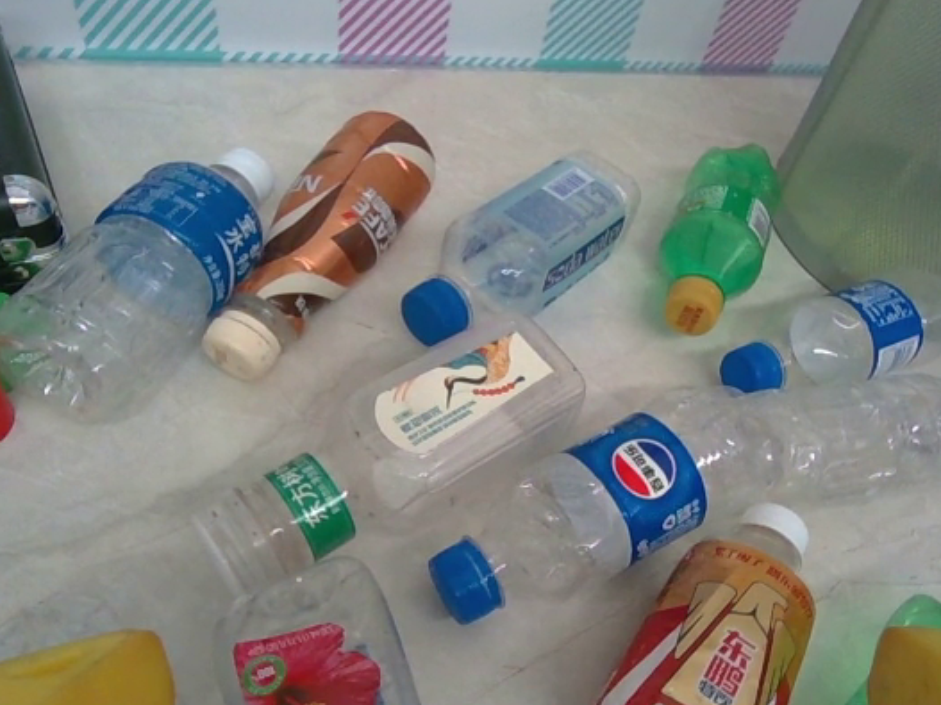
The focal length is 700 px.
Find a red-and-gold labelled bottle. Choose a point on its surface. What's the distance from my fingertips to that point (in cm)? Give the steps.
Where the fingertips would meet: pixel (518, 670), depth ≈ 9.3 cm
Red-and-gold labelled bottle: pixel (354, 197), depth ≈ 34.9 cm
Ahead = object depth − fingertip depth = 34.9 − 9.3 = 25.6 cm
Right of the fingertips ≈ -8.0 cm
Down from the fingertips ≈ -13.9 cm
Distance = √(ahead² + right² + down²) = √(25.6² + (-8.0)² + (-13.9)²) = 30.2 cm
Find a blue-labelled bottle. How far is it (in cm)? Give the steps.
Position in the image: (520, 250)
Edge pixels: (490, 202), (549, 302)
Span in the image = √((549 − 490)² + (302 − 202)²) = 116 px
True span ≈ 6.1 cm
Distance = focal length × true span ÷ span in the image = 700 × 6.1 ÷ 116 = 36.8 cm
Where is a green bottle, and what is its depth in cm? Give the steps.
Position in the image: (711, 250)
Edge pixels: (670, 226), (765, 250)
Span in the image = √((765 − 670)² + (250 − 226)²) = 98 px
True span ≈ 5.6 cm
Distance = focal length × true span ÷ span in the image = 700 × 5.6 ÷ 98 = 40.0 cm
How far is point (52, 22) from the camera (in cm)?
46.5
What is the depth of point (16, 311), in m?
0.269
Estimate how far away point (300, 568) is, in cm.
25.7
